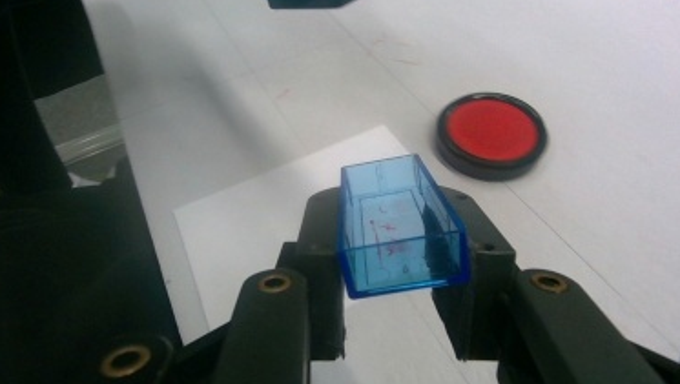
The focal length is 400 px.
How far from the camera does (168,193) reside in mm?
251

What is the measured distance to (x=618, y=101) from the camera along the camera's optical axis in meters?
0.275

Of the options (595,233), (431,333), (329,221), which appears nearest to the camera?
(329,221)

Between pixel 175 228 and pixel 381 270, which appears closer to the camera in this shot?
pixel 381 270

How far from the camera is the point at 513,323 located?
69 millimetres

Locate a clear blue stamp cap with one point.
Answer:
(401, 228)

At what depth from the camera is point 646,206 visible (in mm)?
222

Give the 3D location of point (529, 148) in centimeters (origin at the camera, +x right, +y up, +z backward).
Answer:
(11.5, 2.7, -23.8)

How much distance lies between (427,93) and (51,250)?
0.272 metres

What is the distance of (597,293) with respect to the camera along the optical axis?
194mm

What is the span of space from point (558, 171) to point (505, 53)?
124 millimetres

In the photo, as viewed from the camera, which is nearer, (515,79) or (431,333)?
(431,333)

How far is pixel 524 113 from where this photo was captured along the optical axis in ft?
0.838

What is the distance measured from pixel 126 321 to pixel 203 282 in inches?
1.78

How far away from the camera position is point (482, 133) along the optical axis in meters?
0.248

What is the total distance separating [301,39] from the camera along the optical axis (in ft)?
1.126

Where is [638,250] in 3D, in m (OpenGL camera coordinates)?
(0.161, -0.031, -0.206)

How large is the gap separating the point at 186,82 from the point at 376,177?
0.245 meters
